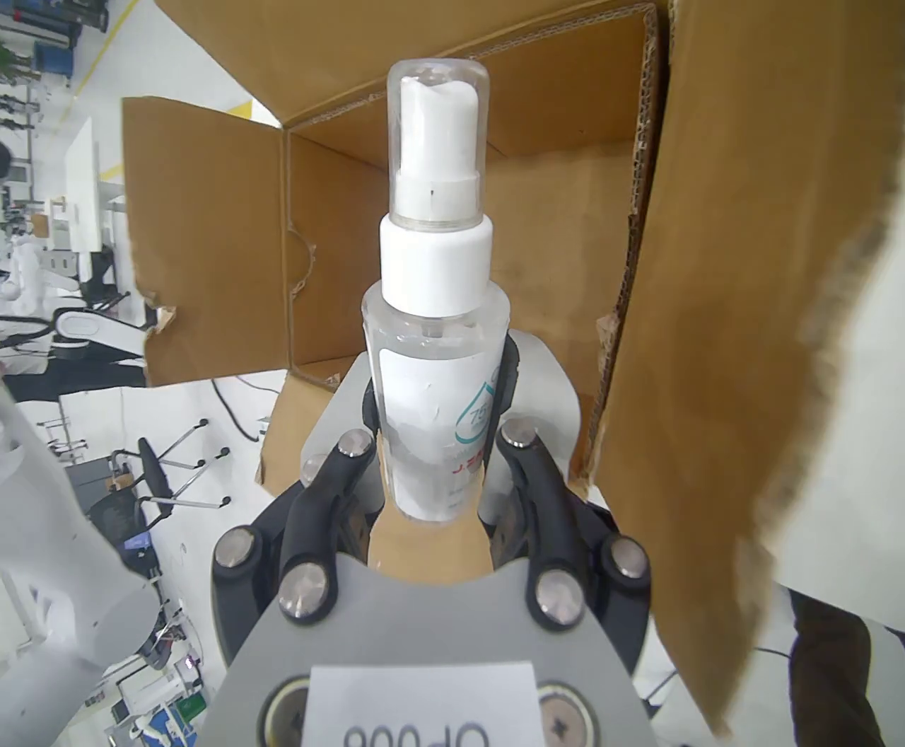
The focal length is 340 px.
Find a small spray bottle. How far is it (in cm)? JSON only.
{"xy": [435, 315], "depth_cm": 8.4}
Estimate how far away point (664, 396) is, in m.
0.13
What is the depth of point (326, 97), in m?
0.25
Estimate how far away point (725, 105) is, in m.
0.10
